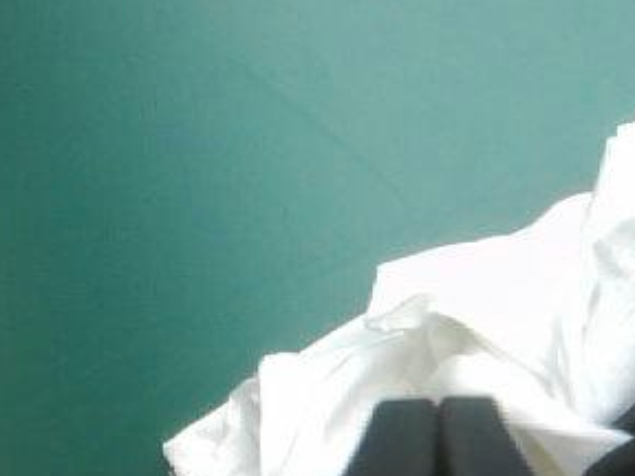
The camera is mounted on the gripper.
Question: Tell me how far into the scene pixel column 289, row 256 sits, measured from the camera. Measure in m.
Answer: 0.410 metres

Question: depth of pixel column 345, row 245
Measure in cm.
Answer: 41.0 centimetres

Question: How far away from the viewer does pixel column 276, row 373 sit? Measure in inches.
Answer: 15.4 inches

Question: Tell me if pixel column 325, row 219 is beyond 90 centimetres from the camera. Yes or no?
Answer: no

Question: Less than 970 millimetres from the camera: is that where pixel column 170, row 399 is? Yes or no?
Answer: yes

